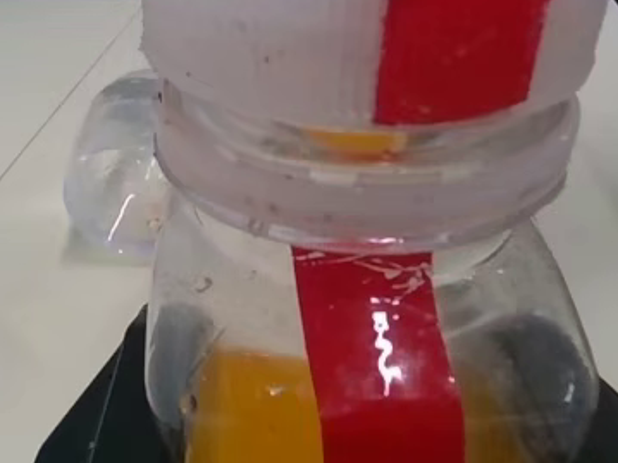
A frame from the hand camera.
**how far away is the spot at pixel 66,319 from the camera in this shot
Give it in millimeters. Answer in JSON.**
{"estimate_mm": 269}

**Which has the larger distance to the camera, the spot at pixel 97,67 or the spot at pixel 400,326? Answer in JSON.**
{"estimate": "spot at pixel 97,67"}

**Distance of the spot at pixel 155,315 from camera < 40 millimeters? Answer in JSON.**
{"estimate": false}

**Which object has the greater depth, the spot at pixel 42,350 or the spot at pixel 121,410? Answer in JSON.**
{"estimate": "spot at pixel 42,350"}

